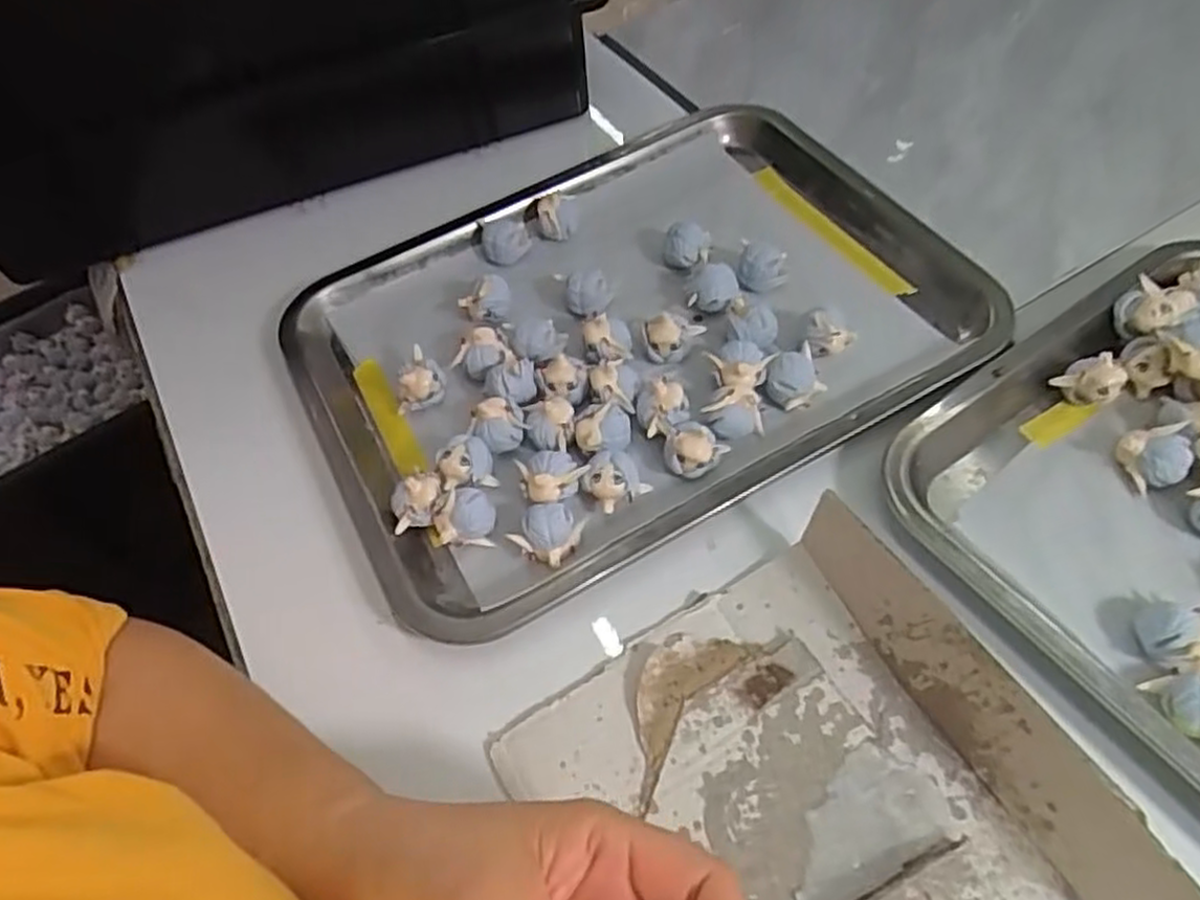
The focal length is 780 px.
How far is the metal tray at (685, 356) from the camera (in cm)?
43.8
